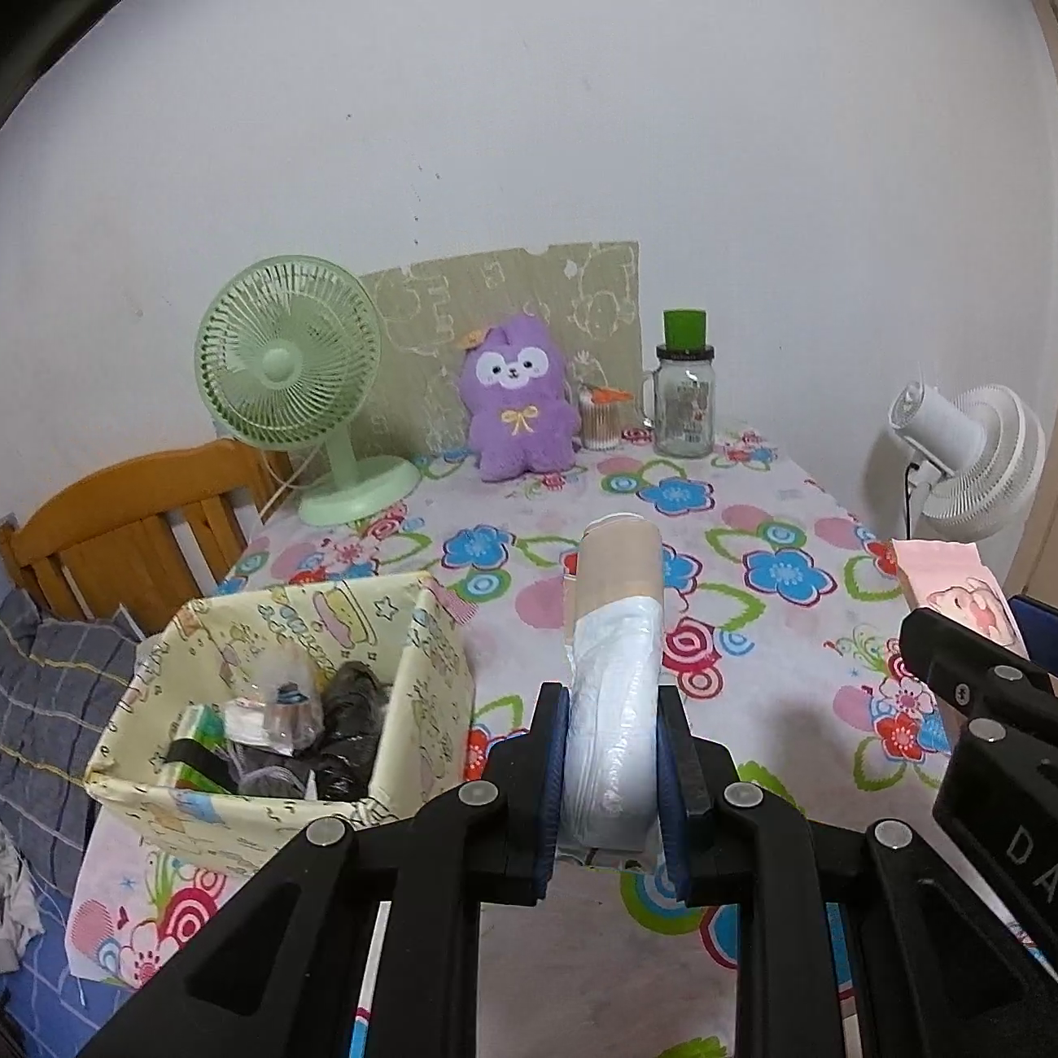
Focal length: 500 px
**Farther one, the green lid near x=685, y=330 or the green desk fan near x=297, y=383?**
The green lid.

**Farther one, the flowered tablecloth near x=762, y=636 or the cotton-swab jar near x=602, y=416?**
The cotton-swab jar.

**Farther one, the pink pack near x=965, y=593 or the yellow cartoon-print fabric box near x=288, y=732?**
The yellow cartoon-print fabric box.

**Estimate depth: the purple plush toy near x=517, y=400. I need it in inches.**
~22.5 inches.

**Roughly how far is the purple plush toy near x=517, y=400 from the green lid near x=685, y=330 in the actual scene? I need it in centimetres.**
~21.8 centimetres.

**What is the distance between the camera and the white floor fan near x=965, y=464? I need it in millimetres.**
~642 millimetres.

